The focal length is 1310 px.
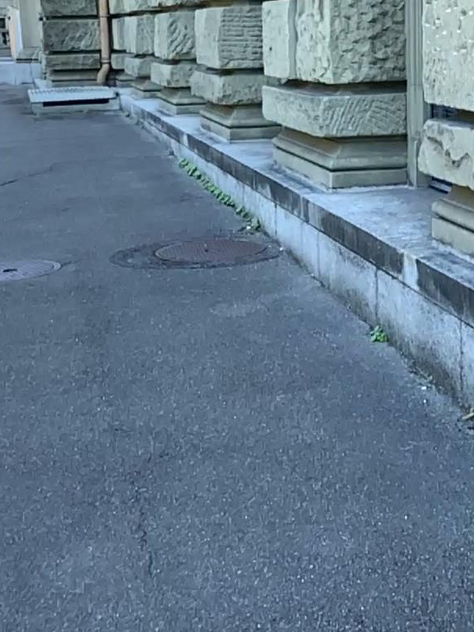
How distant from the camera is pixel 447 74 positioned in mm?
4519

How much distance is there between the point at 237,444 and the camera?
4.24m

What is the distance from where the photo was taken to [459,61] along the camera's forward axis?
4408 mm

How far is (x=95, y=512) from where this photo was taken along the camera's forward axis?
380cm

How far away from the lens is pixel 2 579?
3.40m

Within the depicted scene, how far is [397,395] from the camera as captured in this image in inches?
181

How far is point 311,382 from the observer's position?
4778 mm

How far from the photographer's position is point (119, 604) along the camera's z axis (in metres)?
3.20
